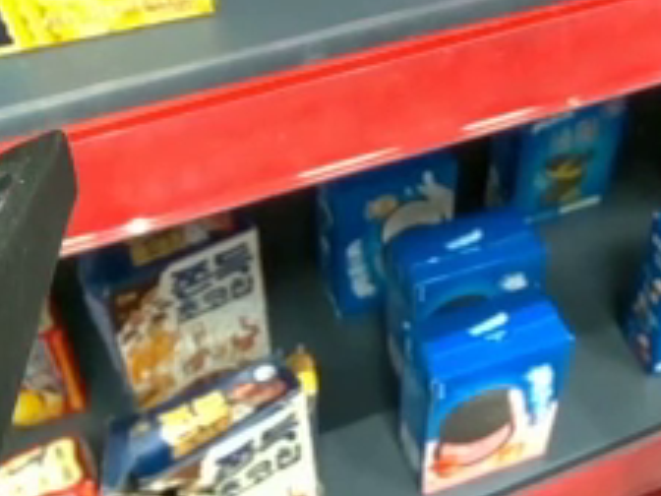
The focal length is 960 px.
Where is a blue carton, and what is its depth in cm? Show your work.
Pixel: (556, 155)
Endpoints: (489, 184), (617, 148)
Span in pixels = sqrt((617 - 489)^2 + (184 - 148)^2) = 133 px
Actual span: about 11.3 cm
Depth = focal length * actual span / span in pixels = 960 * 11.3 / 133 = 81.6 cm
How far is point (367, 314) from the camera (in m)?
0.738
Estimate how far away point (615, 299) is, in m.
0.780
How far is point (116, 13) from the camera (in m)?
0.252
